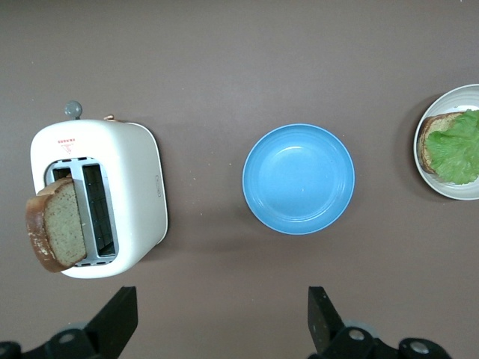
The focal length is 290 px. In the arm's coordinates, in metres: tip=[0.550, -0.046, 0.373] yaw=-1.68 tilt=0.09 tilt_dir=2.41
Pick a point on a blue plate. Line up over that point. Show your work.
Blue plate: at (298, 171)
Where the gripper would land: (246, 185)
Error right in the image ≈ 0.094 m
Error up in the image ≈ 0.021 m
Image right, in the arm's axes = (cos(yaw), sin(yaw)) = (cos(-1.68), sin(-1.68)) = (-0.109, -0.994)
Image up, in the arm's axes = (-sin(yaw), cos(yaw)) = (0.994, -0.109)
Move = error right × image right + error up × image up = 0.094 × (-0.109, -0.994) + 0.021 × (0.994, -0.109) = (0.011, -0.096) m
Target = tip + move = (0.550, -0.046) + (0.011, -0.096) = (0.561, -0.142) m
Length of the move = √(0.011² + (-0.096)²) = 0.097 m
Lined up to begin with (within 0.02 m)? 0.097 ≥ 0.02, so no
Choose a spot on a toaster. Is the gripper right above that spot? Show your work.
Toaster: at (108, 155)
Where the gripper would land: (246, 185)
Error right in the image ≈ -0.177 m
Error up in the image ≈ 0.066 m
Image right, in the arm's axes = (cos(yaw), sin(yaw)) = (cos(-1.68), sin(-1.68)) = (-0.109, -0.994)
Image up, in the arm's axes = (-sin(yaw), cos(yaw)) = (0.994, -0.109)
Move = error right × image right + error up × image up = -0.177 × (-0.109, -0.994) + 0.066 × (0.994, -0.109) = (0.085, 0.169) m
Target = tip + move = (0.550, -0.046) + (0.085, 0.169) = (0.635, 0.123) m
Length of the move = √(0.085² + 0.169²) = 0.189 m
Lined up (within 0.02 m)? 0.189 ≥ 0.02, so no
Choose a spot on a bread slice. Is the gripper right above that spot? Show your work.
Bread slice: at (54, 222)
Where the gripper would land: (246, 185)
Error right in the image ≈ -0.221 m
Error up in the image ≈ -0.009 m
Image right, in the arm's axes = (cos(yaw), sin(yaw)) = (cos(-1.68), sin(-1.68)) = (-0.109, -0.994)
Image up, in the arm's axes = (-sin(yaw), cos(yaw)) = (0.994, -0.109)
Move = error right × image right + error up × image up = -0.221 × (-0.109, -0.994) + (-0.009) × (0.994, -0.109) = (0.015, 0.221) m
Target = tip + move = (0.550, -0.046) + (0.015, 0.221) = (0.565, 0.175) m
Length of the move = √(0.015² + 0.221²) = 0.222 m
Lined up (within 0.02 m)? 0.222 ≥ 0.02, so no
